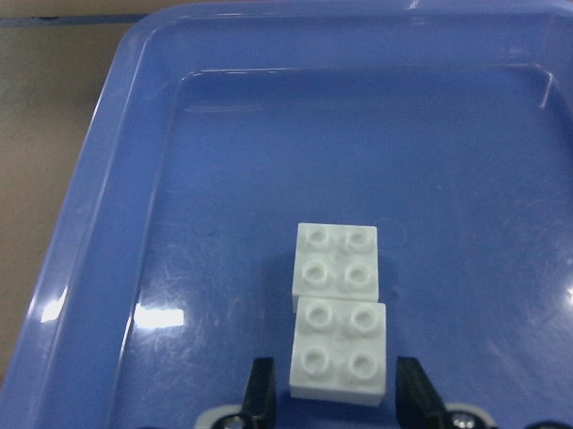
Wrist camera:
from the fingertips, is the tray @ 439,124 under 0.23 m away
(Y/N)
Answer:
Y
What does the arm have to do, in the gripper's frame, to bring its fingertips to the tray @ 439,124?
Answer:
right 0.060 m / up 0.106 m / forward 0.081 m
